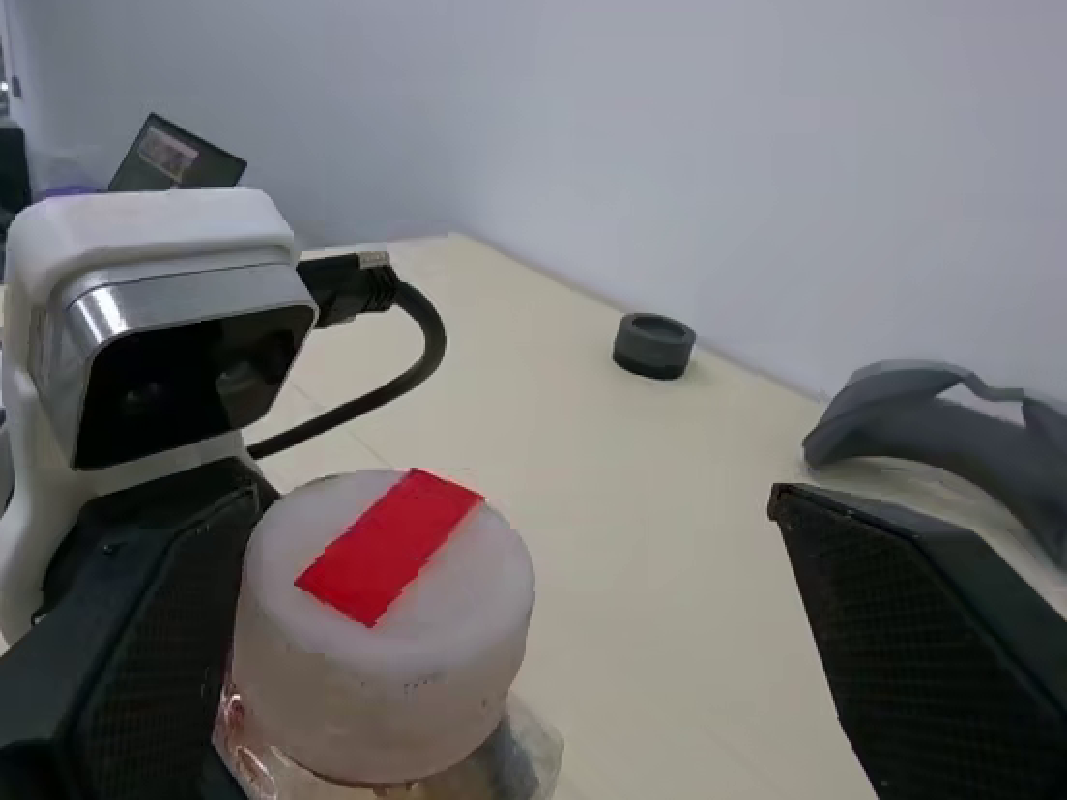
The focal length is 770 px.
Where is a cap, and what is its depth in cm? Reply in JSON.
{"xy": [393, 601], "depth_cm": 9.6}
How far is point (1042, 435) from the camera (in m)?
0.52
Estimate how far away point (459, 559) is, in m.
0.10
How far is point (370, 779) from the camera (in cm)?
9.8
